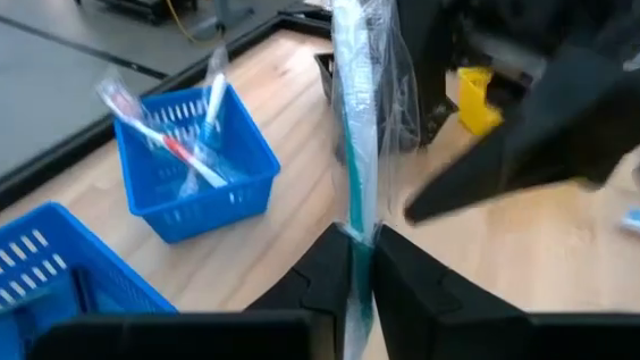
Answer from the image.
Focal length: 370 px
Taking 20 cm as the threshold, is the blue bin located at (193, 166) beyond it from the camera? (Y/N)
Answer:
Y
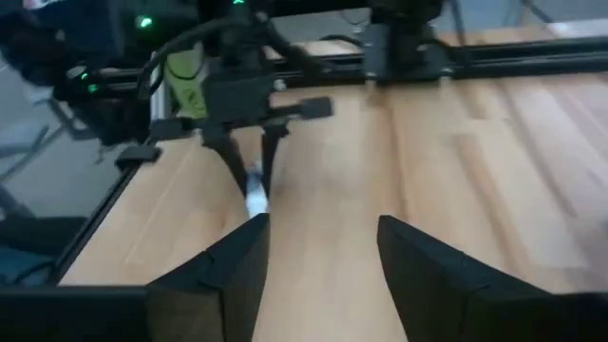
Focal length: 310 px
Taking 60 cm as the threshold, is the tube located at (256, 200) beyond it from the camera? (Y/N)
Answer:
N
